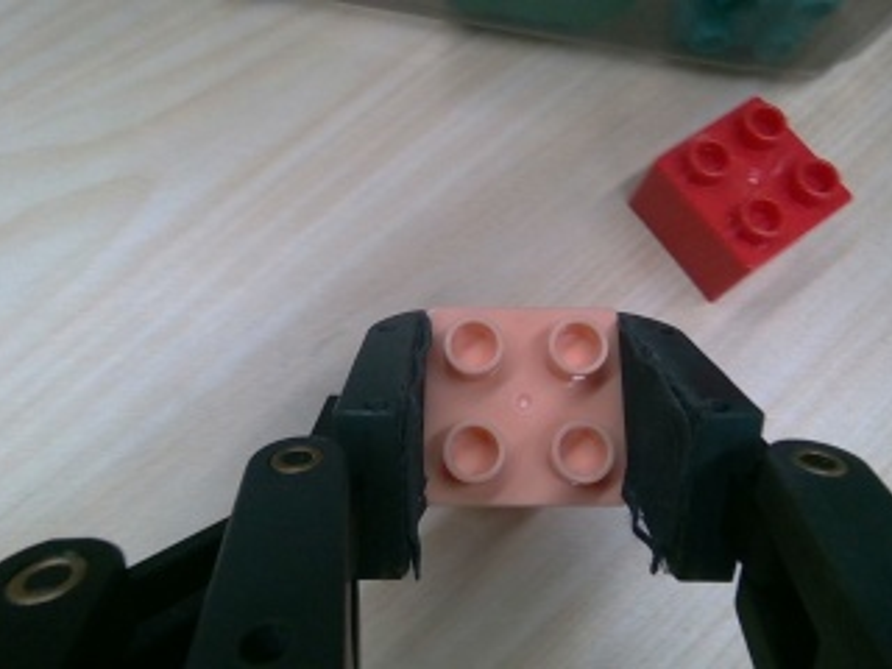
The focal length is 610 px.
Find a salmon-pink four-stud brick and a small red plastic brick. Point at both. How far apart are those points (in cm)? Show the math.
Salmon-pink four-stud brick: pixel (522, 411), depth ≈ 9.6 cm
Small red plastic brick: pixel (740, 188), depth ≈ 12.8 cm
Offset in the image plane ≈ 6.5 cm
Depth offset = 12.8 - 9.6 = 3.2 cm
Distance = √(offset in the image plane² + depth offset²) = √(6.5² + 3.2²) = 7.2 cm
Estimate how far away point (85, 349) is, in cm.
13.0
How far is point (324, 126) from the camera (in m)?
0.149
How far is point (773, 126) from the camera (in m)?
0.131
